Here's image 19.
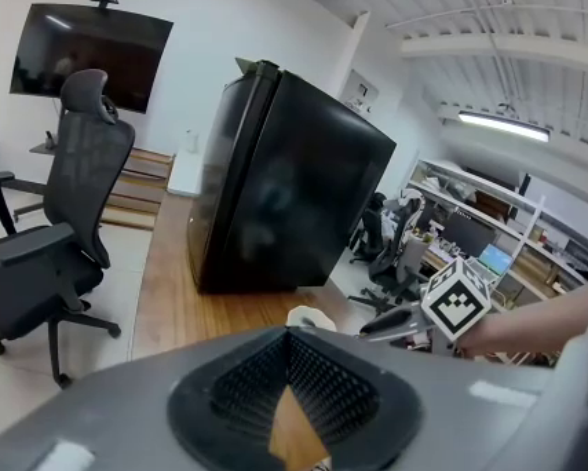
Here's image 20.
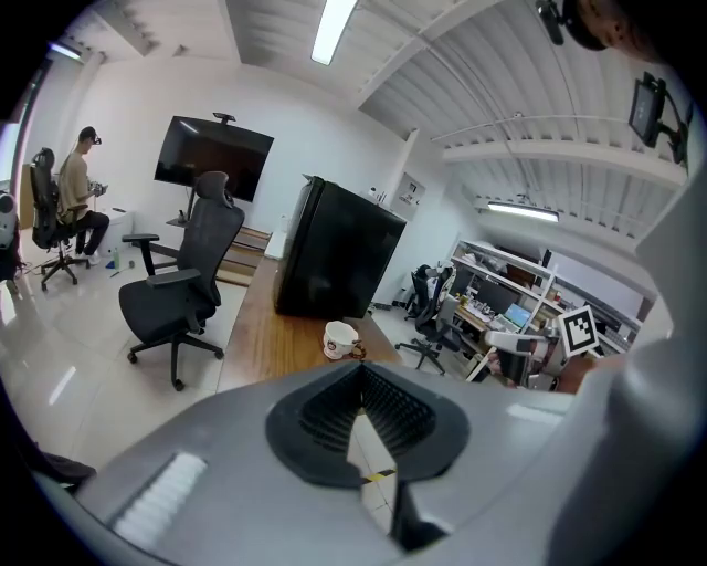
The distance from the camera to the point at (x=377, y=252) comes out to 0.623m.
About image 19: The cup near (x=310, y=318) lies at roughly 0.425m from the camera.
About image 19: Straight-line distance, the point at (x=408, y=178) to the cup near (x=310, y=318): 3.473m.
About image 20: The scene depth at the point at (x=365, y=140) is 1.864m.
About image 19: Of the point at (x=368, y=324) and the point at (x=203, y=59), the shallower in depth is the point at (x=368, y=324).
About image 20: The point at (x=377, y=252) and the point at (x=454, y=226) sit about 3.167m from each other.
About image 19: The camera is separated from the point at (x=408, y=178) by 3.147m.
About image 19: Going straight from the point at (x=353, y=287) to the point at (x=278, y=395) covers 2.345m.
